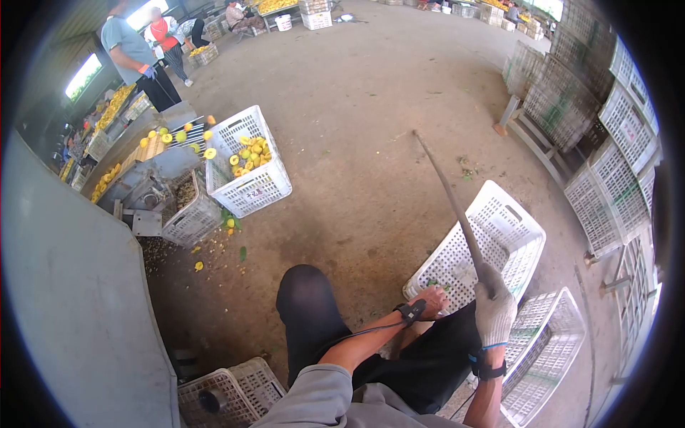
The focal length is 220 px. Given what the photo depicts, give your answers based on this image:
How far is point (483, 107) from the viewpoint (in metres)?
1.229

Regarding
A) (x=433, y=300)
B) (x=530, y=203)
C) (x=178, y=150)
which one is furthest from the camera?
(x=530, y=203)

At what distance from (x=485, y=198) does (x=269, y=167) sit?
93.1cm

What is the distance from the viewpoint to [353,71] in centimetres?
154.0

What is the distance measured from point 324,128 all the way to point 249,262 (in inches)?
34.76

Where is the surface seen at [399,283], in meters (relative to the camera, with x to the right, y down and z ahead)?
(0.261, 0.275, 0.837)

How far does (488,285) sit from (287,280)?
39.9cm

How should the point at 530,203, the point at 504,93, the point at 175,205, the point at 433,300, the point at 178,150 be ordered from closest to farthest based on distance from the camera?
the point at 433,300 < the point at 178,150 < the point at 530,203 < the point at 175,205 < the point at 504,93

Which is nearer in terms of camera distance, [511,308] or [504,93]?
[511,308]

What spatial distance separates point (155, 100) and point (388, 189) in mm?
1801

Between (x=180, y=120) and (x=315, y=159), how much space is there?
0.801m

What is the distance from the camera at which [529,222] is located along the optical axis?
62.3 centimetres

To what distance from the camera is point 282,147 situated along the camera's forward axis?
1.245m

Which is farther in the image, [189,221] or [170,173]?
[189,221]

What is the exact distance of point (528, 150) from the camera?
104.6cm

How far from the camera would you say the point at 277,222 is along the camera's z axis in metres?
1.040

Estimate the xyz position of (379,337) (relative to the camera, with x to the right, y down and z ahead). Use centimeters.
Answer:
(9.0, 24.7, 39.0)

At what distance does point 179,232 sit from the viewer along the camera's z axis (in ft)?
3.021

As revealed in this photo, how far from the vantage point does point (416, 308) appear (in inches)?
18.28

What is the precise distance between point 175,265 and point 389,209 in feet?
3.979

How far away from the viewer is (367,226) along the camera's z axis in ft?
3.148

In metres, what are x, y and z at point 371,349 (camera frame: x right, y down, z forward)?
(0.072, 0.265, 0.373)

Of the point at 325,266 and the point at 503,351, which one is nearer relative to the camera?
the point at 503,351
